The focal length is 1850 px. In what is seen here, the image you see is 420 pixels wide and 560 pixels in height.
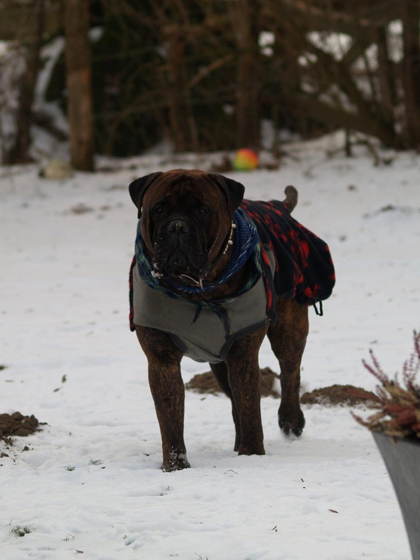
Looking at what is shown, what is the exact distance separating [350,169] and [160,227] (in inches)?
795

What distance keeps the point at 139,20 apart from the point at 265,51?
2771 mm

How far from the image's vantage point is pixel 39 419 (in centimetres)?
1049

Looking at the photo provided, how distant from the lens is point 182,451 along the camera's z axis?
829 centimetres

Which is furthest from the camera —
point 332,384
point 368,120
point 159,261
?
point 368,120

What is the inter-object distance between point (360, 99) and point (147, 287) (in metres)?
19.7

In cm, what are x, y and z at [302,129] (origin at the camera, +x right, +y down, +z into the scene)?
(172, -281, 3446)

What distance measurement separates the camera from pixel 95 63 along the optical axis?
111 feet

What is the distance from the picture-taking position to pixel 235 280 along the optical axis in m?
8.12

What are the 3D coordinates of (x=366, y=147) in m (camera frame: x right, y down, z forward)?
(2.59, -2.20, 30.54)

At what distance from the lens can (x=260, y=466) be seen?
26.6ft

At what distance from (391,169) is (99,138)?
792 cm

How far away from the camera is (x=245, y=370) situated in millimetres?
8443

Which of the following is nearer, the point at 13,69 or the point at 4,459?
the point at 4,459

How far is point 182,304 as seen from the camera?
7960 millimetres

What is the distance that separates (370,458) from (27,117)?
25.2m

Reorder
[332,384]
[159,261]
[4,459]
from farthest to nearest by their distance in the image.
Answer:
[332,384] > [4,459] > [159,261]

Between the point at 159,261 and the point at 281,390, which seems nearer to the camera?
the point at 159,261

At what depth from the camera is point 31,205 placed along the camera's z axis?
26612 millimetres

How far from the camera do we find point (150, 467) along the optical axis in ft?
27.8

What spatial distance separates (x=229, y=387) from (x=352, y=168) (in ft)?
60.7

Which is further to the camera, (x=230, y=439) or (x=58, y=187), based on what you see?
(x=58, y=187)

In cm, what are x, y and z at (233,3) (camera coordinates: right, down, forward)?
(36, -427, 2844)
